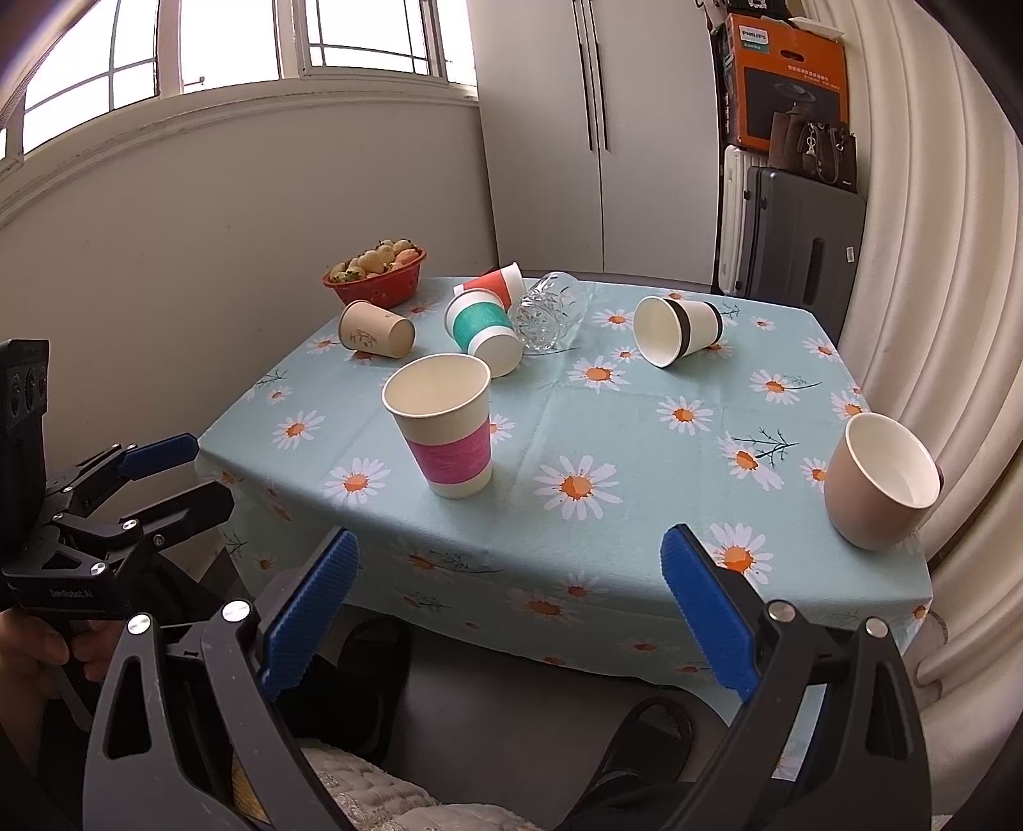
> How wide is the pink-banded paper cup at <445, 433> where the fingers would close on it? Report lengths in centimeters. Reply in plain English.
Close to 6.2cm.
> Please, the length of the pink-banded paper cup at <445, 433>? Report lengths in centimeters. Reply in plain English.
I'd say 10.5cm.
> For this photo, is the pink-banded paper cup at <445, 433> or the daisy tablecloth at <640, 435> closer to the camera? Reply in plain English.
The pink-banded paper cup, I think.
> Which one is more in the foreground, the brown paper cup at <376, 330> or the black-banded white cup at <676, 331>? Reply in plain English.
Should be the black-banded white cup.
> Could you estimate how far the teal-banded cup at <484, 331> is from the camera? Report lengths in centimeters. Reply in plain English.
The camera is 38.9cm from the teal-banded cup at <484, 331>.
